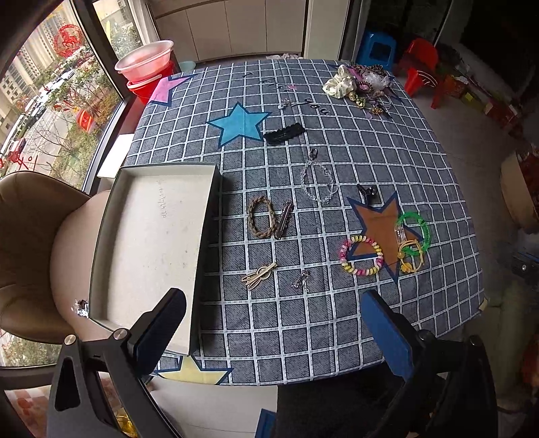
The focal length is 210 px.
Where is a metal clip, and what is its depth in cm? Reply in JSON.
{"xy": [284, 220], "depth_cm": 31.1}
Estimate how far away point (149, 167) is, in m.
0.321
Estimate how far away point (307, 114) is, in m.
0.389
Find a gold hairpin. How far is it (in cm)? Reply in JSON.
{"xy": [258, 271], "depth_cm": 29.7}
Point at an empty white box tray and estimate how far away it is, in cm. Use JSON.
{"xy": [152, 236], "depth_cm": 30.8}
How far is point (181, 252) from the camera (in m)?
0.301
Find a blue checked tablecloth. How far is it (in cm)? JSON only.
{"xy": [337, 158], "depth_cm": 35.3}
